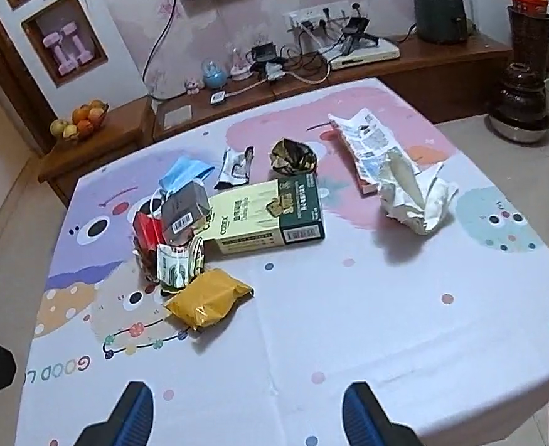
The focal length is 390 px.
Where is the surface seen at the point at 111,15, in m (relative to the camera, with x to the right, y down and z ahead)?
(-0.713, -0.998, 1.483)

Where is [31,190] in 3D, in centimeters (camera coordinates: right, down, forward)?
(-183.2, -32.0, 250.8)

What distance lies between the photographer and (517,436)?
71.4cm

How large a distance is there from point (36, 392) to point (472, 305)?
1.664ft

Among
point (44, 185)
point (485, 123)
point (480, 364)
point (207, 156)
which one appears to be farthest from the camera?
point (44, 185)

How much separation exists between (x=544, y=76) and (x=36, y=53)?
2.476 meters

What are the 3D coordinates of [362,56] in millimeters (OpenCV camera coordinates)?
(386, -733, 1536)

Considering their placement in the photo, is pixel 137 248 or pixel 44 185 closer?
pixel 137 248

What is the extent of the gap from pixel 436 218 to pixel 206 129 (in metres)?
0.491

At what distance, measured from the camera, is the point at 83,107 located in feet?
4.767

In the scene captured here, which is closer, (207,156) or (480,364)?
(480,364)

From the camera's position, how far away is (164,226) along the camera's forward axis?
48.0cm

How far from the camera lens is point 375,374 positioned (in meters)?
0.309

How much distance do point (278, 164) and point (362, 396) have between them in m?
0.431

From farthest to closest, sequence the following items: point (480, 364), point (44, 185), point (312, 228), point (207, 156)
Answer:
1. point (44, 185)
2. point (207, 156)
3. point (312, 228)
4. point (480, 364)

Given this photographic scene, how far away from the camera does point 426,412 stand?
27.1 centimetres

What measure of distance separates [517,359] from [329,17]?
1.817 meters

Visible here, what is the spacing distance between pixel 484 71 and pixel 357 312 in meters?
1.748

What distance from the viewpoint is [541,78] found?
1498mm

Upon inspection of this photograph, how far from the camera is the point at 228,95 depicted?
1617 millimetres

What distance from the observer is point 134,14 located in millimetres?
1514

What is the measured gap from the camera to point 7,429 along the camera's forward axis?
1053 mm

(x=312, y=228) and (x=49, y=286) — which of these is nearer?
(x=312, y=228)
